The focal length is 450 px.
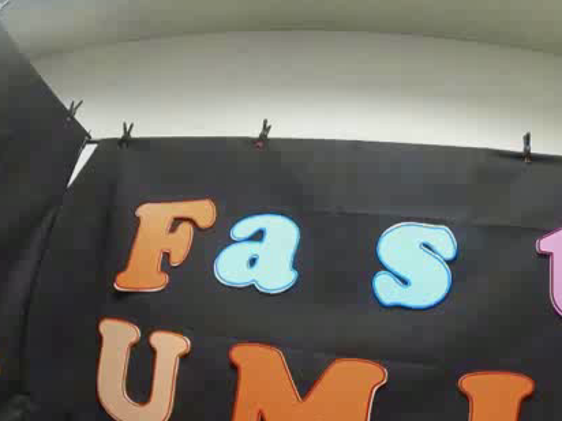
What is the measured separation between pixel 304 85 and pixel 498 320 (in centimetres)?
189.6

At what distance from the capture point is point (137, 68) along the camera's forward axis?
9.187ft

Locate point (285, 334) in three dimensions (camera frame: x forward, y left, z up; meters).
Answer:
(1.045, -0.001, -0.343)

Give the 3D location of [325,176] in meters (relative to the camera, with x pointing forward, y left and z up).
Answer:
(1.348, -0.135, 0.119)

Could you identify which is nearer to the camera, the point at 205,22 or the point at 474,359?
the point at 474,359

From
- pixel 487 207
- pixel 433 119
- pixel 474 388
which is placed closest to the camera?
pixel 474 388

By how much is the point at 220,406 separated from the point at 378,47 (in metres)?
2.42

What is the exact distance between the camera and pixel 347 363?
95.2 cm

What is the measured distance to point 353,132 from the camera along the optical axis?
2.14 meters

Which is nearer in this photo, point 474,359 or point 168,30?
point 474,359

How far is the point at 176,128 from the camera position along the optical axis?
7.750ft

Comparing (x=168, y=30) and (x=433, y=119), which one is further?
(x=168, y=30)

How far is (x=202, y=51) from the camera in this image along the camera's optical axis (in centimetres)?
278.3

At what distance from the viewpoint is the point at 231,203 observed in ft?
4.50

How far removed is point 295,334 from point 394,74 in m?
1.91

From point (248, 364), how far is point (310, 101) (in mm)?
1712

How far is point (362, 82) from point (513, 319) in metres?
1.83

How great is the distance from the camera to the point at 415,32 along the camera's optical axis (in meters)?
2.53

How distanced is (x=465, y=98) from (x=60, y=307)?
2206mm

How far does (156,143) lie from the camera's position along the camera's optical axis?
1647 mm

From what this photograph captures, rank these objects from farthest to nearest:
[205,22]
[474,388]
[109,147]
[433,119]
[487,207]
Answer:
1. [205,22]
2. [433,119]
3. [109,147]
4. [487,207]
5. [474,388]

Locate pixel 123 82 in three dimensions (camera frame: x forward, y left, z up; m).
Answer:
(2.737, 1.129, 0.969)

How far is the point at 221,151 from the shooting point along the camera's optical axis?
1528mm
